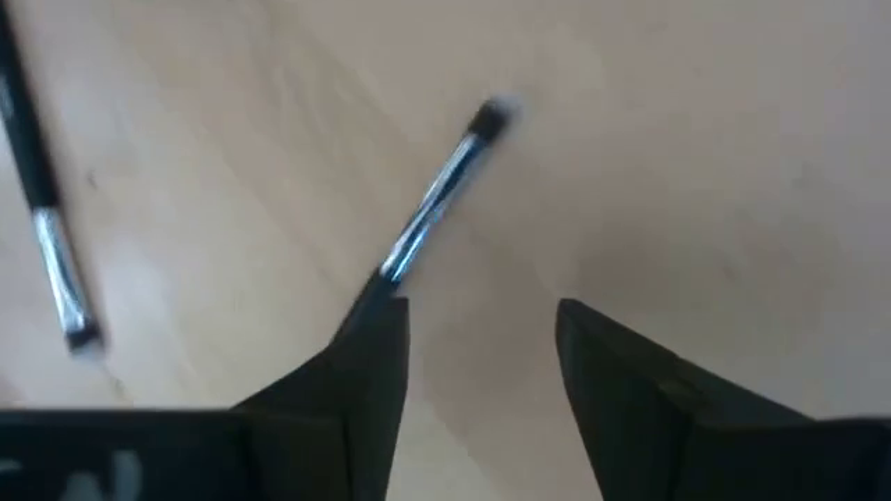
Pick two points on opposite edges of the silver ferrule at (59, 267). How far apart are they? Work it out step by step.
Real size ≈ 4.4 cm
Edge pixels: (40, 209), (80, 331)
Size in pixels = √((80 - 40)² + (331 - 209)²) = 128 px
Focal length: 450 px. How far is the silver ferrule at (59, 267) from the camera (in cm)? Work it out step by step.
Distance from the camera = focal length × real size / size in pixels = 450 × 4.4 / 128 = 15.5 cm
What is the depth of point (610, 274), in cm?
10.5
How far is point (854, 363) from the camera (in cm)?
9.4
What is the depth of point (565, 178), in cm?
10.5
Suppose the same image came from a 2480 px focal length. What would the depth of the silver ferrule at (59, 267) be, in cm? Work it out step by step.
Distance from the camera = focal length × real size / size in pixels = 2480 × 4.4 / 128 = 85.2 cm
